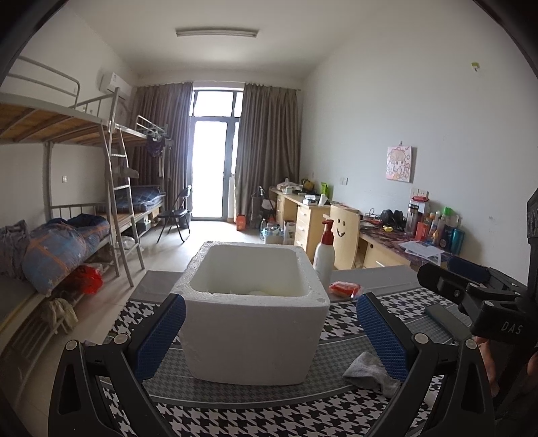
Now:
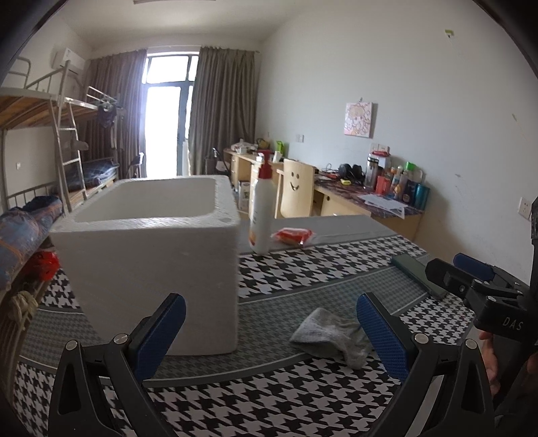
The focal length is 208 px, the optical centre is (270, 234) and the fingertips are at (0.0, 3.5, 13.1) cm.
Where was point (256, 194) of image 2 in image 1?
[317, 255]
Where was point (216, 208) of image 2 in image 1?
[309, 288]
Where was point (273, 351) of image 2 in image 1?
[329, 383]
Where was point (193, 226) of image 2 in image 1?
[302, 306]
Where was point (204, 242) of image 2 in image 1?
[305, 315]
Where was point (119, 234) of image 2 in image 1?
[244, 308]
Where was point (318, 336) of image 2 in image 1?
[364, 372]
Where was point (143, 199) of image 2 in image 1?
[234, 264]
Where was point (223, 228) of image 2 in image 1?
[321, 307]
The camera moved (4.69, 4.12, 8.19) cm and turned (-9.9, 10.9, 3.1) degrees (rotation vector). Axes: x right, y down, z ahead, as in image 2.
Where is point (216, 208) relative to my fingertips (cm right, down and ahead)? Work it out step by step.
Match in image 1: (309, 288)
Lens distortion: too large to triangulate
Depth by eye ≈ 16.3 cm
Right of the camera ≈ -4.4 cm
Down from the camera ≈ -2.1 cm
Offset = (right, down, depth) - fingertips = (-4.4, -2.1, 16.3) - (0.0, 3.5, 13.1) = (-4.4, -5.6, 3.2) cm
Between the fingers? no
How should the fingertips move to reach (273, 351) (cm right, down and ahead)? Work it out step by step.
Match in image 1: (329, 383)
Lens distortion: too large to triangulate
Depth by eye ≈ 21.6 cm
Right of the camera ≈ 0.3 cm
Down from the camera ≈ 13.7 cm
Offset = (right, down, depth) - fingertips = (0.3, 13.7, 21.6) - (0.0, 3.5, 13.1) = (0.3, 10.2, 8.5) cm
Between the fingers? no
